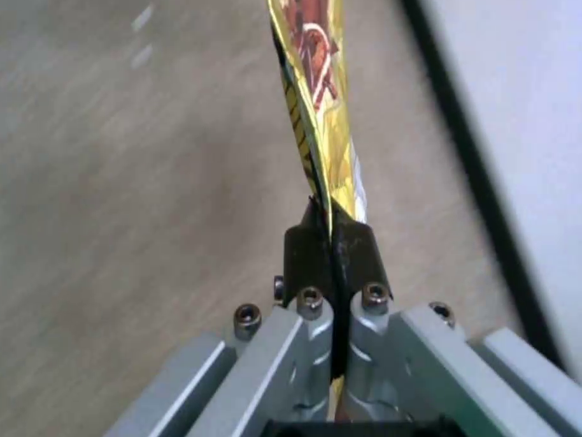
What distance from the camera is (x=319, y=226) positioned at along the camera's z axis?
12.6cm

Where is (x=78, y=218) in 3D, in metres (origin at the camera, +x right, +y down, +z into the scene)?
(-0.142, 0.000, 0.206)

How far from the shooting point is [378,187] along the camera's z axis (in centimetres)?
40.5

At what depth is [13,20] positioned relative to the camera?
0.21 metres

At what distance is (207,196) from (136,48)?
0.11m

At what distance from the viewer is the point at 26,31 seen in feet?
0.71

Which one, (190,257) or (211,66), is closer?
(190,257)

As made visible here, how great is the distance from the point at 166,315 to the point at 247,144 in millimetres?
141

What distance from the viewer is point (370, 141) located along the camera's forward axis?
0.42 metres

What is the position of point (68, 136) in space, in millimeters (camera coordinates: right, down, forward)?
(-155, -43, 215)

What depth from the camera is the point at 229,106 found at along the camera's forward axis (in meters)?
0.30

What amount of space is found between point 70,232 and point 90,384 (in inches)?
2.90

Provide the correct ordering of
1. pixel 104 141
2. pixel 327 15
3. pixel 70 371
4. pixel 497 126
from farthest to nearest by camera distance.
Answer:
1. pixel 497 126
2. pixel 104 141
3. pixel 70 371
4. pixel 327 15

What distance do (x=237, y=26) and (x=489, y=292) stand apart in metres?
0.49

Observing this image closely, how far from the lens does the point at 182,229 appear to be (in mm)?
244

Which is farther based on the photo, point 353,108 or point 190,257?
point 353,108

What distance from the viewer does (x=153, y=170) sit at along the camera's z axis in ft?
0.80

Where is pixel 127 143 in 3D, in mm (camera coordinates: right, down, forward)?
(-125, -43, 237)

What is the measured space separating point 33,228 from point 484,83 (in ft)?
1.96

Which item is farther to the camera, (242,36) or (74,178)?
(242,36)

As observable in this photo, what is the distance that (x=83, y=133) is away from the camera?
0.726 ft

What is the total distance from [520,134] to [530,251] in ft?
0.47

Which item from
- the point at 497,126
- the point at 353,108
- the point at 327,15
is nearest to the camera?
the point at 327,15
